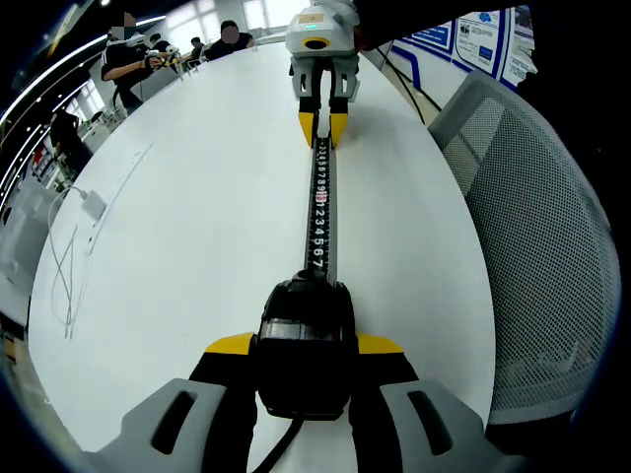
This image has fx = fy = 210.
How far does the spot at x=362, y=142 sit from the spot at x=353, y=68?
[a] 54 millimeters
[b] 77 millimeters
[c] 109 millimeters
[c] 109 millimeters
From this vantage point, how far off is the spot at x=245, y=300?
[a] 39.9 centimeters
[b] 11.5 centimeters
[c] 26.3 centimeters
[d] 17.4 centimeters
[d] 17.4 centimeters
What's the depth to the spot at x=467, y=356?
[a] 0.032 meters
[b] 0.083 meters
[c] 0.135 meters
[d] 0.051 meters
[c] 0.135 meters
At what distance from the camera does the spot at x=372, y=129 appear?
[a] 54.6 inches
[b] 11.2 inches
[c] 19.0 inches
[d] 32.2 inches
[b] 11.2 inches
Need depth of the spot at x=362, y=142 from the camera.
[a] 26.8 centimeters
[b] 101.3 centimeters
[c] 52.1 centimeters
[a] 26.8 centimeters
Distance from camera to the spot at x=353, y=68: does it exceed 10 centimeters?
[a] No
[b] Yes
[b] Yes
